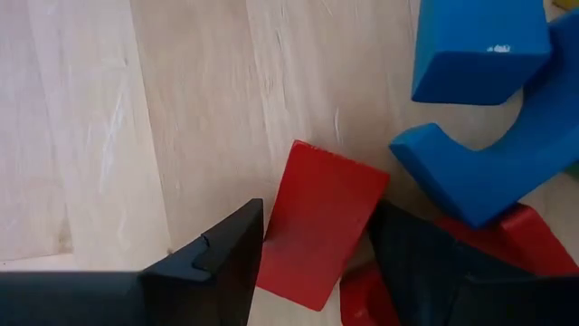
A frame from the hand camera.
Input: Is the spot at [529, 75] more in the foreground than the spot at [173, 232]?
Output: yes
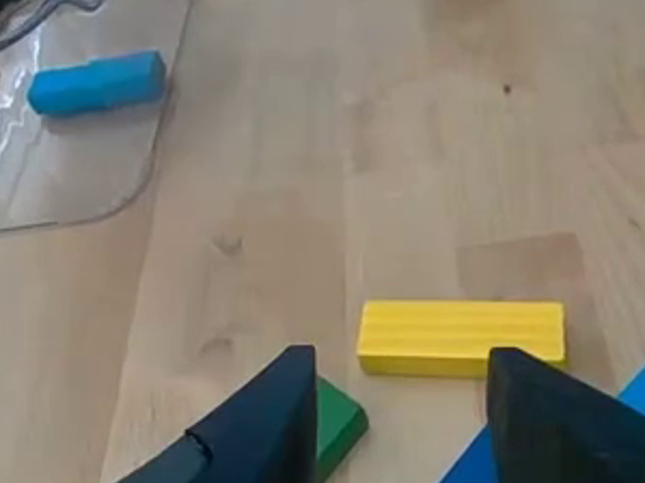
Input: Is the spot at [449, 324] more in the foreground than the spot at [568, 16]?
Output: yes
